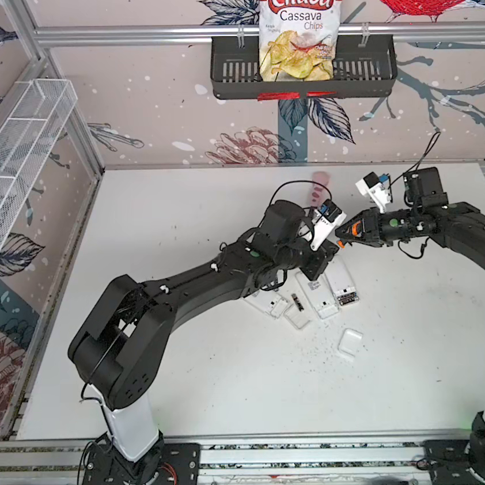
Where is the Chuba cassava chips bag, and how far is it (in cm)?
(299, 3), 84.1 cm
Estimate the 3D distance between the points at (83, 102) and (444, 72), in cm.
93.8
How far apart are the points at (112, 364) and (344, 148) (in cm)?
93.0
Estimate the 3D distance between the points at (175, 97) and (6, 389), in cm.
76.2
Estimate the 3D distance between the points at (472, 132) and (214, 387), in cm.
96.7
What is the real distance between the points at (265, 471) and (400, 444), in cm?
25.1
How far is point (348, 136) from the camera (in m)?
1.220
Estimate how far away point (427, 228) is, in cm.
70.6
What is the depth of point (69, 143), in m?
1.154
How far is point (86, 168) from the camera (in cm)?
123.9
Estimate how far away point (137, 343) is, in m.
0.469
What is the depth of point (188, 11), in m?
0.931
